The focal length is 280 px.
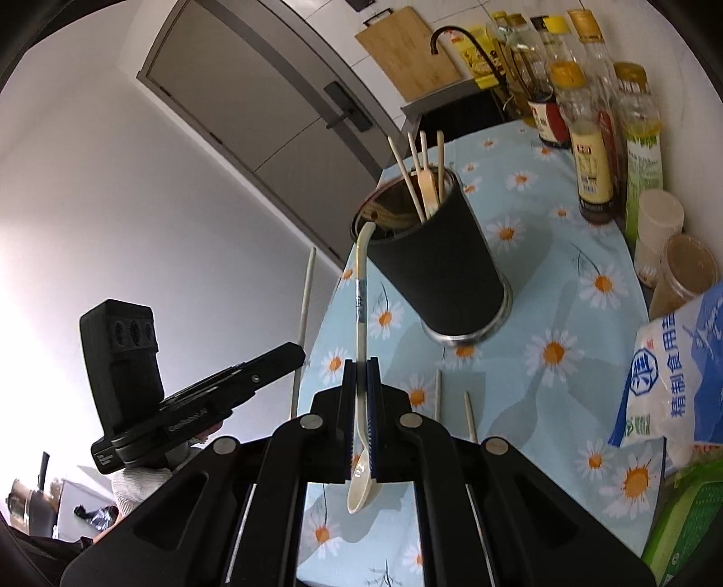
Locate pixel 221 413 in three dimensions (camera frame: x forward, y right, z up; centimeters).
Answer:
(13.5, -7.9, -6.6)

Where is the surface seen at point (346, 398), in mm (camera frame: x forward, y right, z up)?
(96, -5, -36)

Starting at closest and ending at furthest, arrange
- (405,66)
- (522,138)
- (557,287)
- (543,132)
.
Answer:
(557,287) → (543,132) → (522,138) → (405,66)

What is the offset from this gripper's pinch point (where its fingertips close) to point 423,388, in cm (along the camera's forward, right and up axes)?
(16.5, 7.1, -6.3)

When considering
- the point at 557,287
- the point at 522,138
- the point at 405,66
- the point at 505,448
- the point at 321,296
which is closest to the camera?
the point at 505,448

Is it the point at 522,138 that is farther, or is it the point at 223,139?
the point at 223,139

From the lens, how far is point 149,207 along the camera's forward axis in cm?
107.0

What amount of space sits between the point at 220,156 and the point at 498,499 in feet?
5.93

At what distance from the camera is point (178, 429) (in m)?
0.11

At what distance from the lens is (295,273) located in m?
1.79

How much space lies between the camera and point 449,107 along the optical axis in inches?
32.02

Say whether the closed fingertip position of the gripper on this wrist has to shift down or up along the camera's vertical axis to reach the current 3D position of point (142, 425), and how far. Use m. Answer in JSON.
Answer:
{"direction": "down", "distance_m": 0.032}

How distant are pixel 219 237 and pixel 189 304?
417mm

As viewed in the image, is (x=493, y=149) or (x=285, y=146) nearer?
(x=493, y=149)

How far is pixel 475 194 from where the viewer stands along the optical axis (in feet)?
1.40

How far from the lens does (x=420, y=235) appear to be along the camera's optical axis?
19.5 centimetres

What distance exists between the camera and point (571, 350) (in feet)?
0.68

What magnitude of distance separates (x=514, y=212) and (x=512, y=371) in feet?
0.79

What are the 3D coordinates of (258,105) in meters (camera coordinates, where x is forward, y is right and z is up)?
(1.062, -0.500, 0.958)

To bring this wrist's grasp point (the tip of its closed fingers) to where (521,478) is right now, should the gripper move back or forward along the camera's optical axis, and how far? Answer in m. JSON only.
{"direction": "back", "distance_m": 0.077}

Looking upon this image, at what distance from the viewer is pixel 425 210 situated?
0.26m

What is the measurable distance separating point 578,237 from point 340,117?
1135 mm

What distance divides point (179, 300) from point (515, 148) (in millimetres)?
1468

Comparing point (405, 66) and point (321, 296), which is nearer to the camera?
point (405, 66)

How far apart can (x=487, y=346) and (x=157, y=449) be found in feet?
0.99

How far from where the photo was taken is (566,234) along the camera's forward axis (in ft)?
0.90

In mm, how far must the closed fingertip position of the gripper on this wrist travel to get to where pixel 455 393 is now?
180
